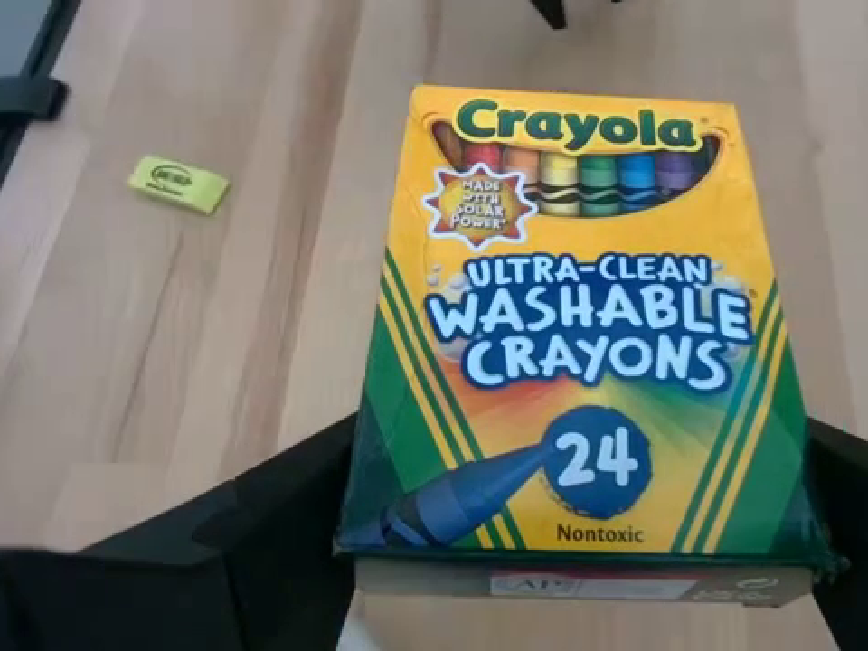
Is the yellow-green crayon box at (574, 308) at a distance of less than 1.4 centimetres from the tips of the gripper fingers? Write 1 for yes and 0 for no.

0

